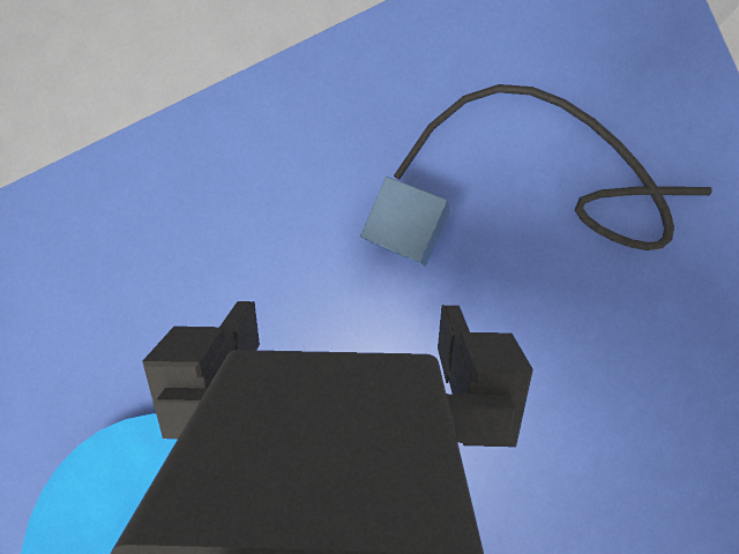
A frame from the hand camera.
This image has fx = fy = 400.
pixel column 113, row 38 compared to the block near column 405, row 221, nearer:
block near column 405, row 221
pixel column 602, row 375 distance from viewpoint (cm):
23.1
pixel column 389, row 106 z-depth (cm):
26.6
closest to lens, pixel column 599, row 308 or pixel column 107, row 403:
pixel column 599, row 308
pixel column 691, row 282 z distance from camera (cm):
22.3
